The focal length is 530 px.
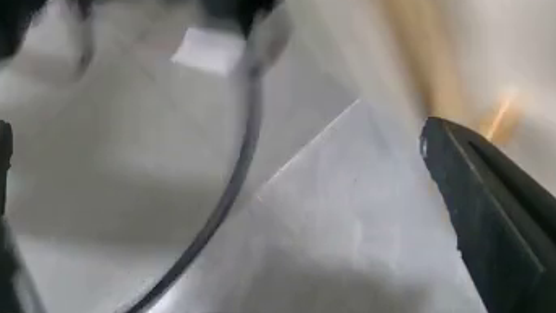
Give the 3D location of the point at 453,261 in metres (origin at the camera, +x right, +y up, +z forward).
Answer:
(0.213, -0.131, 0.708)

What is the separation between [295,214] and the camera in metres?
0.835

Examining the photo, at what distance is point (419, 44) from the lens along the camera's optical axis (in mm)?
402

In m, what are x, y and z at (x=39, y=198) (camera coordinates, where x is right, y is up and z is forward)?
(-0.317, -0.057, 0.663)

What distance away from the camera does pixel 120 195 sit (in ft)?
2.403

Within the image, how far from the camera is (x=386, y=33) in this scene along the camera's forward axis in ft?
1.419

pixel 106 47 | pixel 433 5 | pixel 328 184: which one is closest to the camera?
pixel 433 5

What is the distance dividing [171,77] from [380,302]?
399 mm

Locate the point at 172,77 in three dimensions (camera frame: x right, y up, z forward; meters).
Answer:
(-0.135, 0.102, 0.664)

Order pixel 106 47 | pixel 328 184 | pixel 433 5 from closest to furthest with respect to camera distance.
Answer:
pixel 433 5 → pixel 106 47 → pixel 328 184

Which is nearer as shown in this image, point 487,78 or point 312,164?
point 487,78

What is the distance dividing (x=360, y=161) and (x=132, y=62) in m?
0.382

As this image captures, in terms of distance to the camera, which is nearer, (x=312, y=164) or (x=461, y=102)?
(x=461, y=102)

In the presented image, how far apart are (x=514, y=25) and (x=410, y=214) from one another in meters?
0.478

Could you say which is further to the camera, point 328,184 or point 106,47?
point 328,184

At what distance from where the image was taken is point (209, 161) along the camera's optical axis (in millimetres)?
786

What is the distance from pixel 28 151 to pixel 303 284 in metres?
0.425

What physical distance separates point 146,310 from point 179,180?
25.4cm

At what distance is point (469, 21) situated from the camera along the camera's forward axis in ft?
1.095

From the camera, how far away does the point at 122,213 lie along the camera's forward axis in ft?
2.475

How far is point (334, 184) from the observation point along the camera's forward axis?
2.728ft

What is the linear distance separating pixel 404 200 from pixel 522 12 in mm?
499

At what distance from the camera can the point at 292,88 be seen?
0.769 meters
